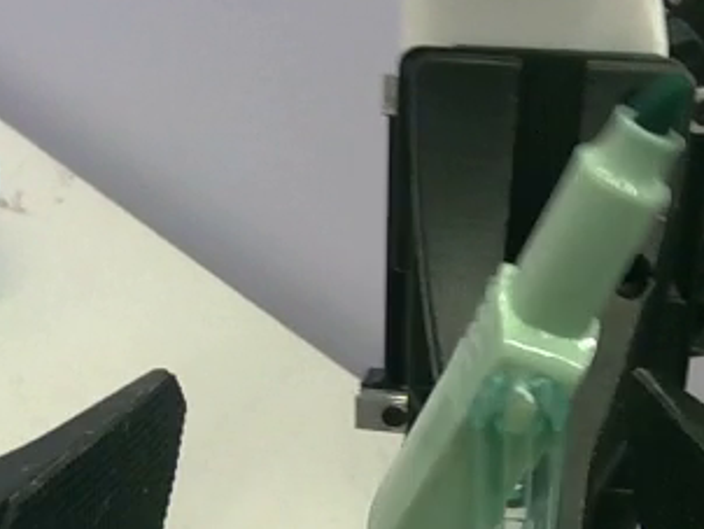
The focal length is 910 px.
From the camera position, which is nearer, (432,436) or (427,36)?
(432,436)

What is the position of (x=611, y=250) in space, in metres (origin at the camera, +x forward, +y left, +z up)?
(0.106, -0.031, 0.002)

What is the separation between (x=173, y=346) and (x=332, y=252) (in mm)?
181

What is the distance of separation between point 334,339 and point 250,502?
25.7cm

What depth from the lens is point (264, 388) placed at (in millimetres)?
734

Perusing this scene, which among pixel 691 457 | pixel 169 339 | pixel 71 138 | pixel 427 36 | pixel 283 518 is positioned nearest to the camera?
pixel 691 457

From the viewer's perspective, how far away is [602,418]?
16.2 centimetres

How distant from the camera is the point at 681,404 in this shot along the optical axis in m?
0.123

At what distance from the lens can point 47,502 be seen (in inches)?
4.08

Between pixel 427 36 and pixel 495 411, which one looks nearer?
pixel 495 411

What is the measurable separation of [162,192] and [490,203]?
2.432 feet

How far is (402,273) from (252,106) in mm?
639

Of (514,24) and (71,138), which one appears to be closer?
(514,24)

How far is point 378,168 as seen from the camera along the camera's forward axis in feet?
2.621

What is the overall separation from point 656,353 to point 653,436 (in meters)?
0.057

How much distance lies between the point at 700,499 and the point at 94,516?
0.248ft

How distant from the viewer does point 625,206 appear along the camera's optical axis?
0.104m

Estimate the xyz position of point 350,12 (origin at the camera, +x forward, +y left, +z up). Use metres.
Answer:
(0.770, 0.000, 0.210)

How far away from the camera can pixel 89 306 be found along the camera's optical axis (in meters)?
0.713

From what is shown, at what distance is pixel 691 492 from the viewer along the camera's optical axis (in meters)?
0.110

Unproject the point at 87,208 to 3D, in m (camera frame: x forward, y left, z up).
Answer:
(0.826, 0.230, 0.049)

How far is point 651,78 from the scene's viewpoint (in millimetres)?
171

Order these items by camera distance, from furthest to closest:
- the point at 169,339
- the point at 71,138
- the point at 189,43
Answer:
the point at 71,138 → the point at 189,43 → the point at 169,339
